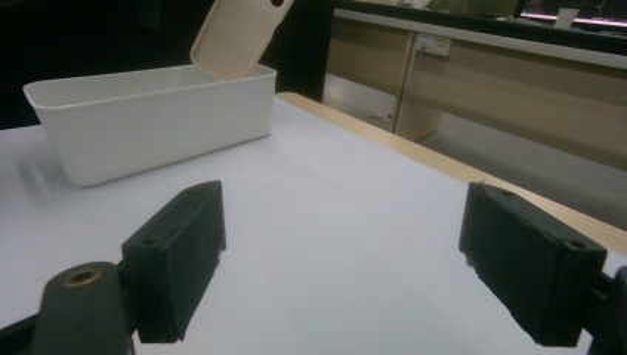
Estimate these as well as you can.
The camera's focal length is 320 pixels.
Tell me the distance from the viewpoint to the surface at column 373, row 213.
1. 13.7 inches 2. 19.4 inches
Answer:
1. 13.7 inches
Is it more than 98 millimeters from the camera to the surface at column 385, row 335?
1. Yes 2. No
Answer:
1. Yes
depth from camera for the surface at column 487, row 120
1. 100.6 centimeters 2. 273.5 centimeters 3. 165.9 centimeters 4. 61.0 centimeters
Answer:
3. 165.9 centimeters
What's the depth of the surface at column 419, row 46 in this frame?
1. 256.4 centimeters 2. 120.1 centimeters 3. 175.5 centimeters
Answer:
3. 175.5 centimeters
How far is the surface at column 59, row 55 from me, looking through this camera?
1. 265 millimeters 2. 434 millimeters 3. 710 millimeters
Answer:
3. 710 millimeters
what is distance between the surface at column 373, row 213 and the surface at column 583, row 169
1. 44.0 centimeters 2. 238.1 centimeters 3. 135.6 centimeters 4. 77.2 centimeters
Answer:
2. 238.1 centimeters
